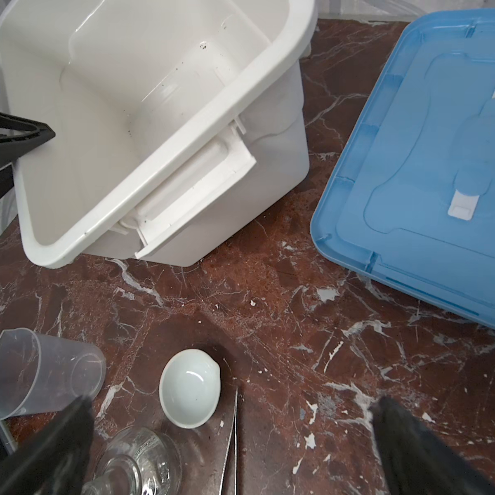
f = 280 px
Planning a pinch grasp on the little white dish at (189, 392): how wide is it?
6.4 centimetres
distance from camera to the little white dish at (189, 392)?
28.1 centimetres
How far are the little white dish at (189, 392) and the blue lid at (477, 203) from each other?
32.7 centimetres
